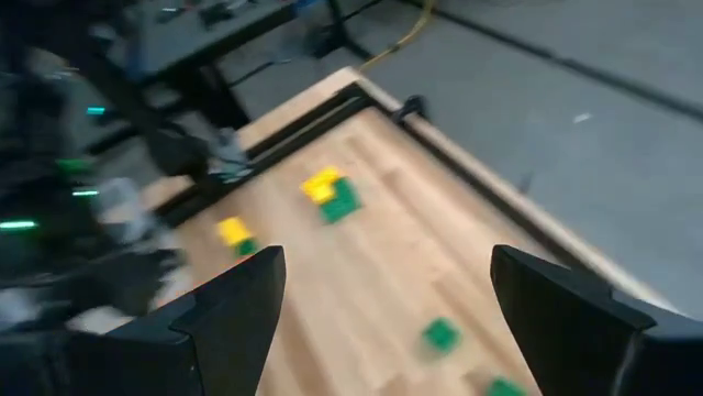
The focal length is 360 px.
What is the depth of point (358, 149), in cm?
69.2
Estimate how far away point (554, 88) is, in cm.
180.7
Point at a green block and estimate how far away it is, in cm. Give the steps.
Location: (441, 334)
Endpoints: (432, 345), (452, 325)
Size in the image = sqrt((452 - 432)^2 + (345 - 325)^2) = 28 px
True size: about 3.4 cm
Depth = focal length * true size / size in the image = 360 * 3.4 / 28 = 43.7 cm
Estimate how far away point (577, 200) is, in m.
1.413
